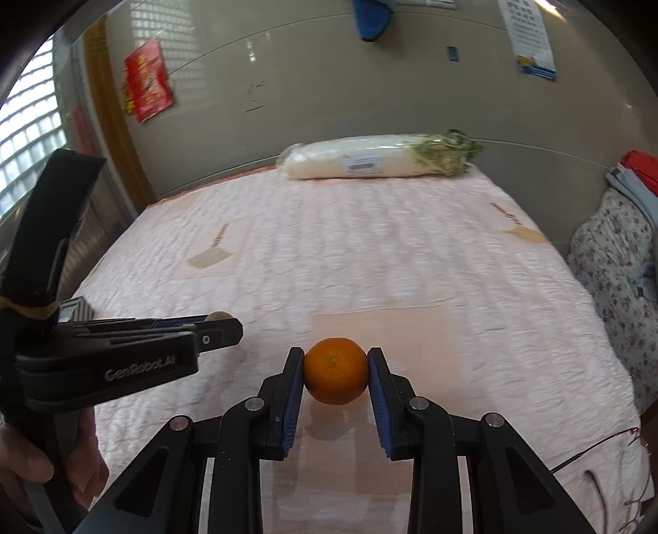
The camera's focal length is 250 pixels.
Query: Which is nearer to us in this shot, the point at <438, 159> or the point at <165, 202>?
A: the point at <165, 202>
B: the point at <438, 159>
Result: B
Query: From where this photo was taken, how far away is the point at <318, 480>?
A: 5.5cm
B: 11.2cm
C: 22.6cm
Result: B
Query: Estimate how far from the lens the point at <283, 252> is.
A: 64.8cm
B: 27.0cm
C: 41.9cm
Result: B
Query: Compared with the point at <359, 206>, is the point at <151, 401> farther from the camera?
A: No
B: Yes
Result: A
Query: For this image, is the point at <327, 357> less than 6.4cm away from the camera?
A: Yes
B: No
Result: B
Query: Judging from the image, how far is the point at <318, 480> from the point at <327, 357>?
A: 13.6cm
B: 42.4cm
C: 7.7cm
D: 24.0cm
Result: C
